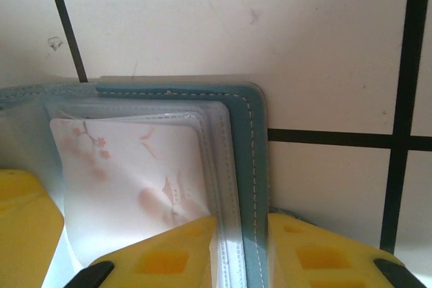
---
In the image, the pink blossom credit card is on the left.
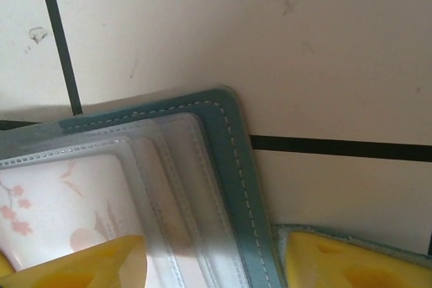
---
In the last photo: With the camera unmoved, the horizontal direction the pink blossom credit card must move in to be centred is right.
